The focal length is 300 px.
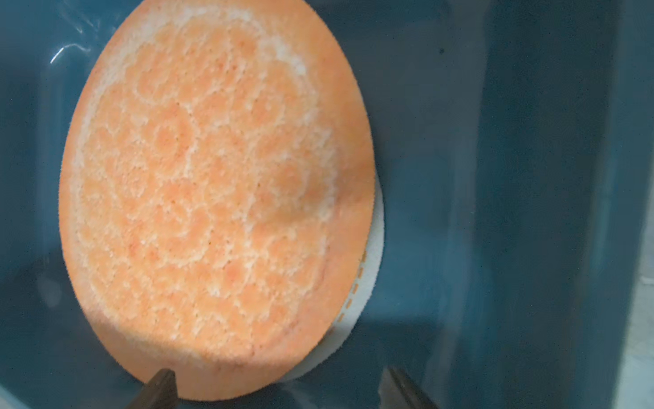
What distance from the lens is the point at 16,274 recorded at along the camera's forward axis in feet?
0.699

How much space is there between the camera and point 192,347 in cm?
15.4

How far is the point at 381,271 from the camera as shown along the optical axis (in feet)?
0.493

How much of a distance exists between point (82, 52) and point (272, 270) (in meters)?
0.231

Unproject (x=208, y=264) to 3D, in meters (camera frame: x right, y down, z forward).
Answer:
(-0.062, 0.029, 0.148)

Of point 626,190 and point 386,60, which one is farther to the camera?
point 386,60

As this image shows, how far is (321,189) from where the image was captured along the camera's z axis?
13.2cm

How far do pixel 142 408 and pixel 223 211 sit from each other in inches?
3.48

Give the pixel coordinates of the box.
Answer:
(556, 159)

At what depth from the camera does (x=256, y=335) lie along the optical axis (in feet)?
0.472

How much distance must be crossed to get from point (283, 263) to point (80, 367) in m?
0.176

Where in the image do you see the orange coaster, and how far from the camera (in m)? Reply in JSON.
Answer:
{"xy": [216, 186], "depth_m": 0.145}

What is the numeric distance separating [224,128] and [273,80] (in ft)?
0.107

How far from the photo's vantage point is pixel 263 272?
13.9 cm

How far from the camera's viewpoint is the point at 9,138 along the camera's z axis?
0.675 ft

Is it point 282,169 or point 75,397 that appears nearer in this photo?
point 282,169

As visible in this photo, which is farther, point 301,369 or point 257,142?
point 301,369

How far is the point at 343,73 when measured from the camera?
127 mm

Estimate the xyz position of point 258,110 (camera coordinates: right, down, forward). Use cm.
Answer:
(-3.3, -4.1, 13.7)
